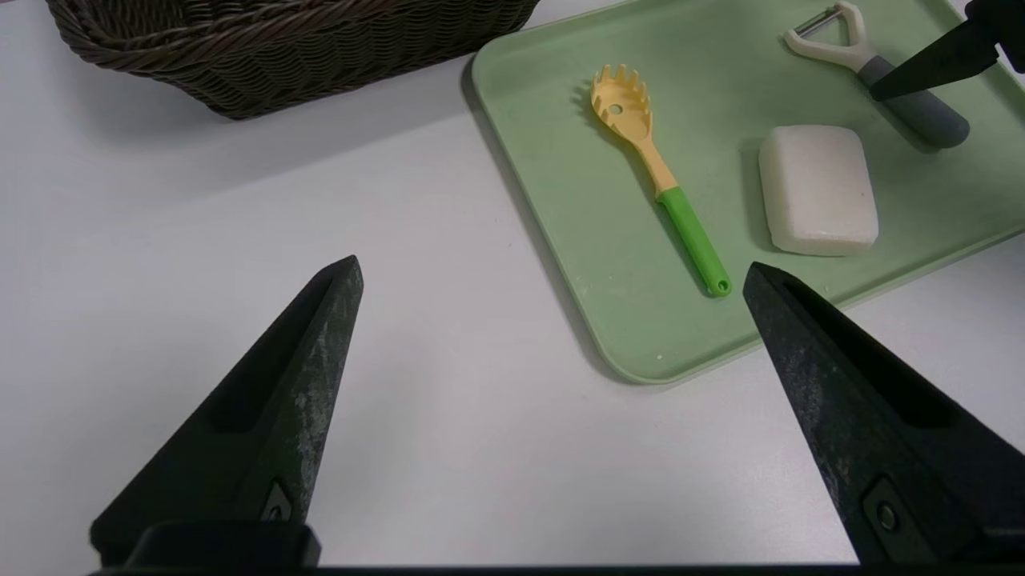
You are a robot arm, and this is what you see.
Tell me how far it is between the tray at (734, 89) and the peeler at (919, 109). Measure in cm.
12.5 centimetres
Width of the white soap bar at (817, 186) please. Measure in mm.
63 millimetres
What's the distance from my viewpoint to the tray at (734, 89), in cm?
37.6 centimetres
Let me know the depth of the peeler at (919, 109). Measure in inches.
14.1 inches
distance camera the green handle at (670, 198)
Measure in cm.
32.8 centimetres
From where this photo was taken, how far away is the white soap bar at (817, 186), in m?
0.319 metres
